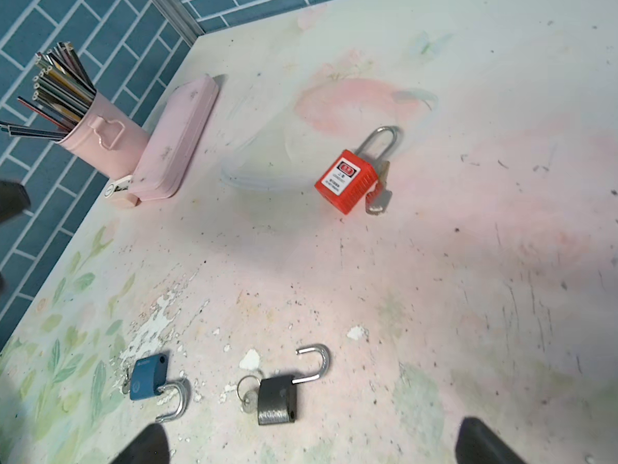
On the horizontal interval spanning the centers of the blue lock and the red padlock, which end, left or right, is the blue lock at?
Left.
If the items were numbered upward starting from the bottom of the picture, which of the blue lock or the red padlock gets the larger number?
The red padlock.
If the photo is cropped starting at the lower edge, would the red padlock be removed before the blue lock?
No.
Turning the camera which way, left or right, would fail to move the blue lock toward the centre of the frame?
Right.
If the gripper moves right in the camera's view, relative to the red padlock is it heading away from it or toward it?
Toward it.
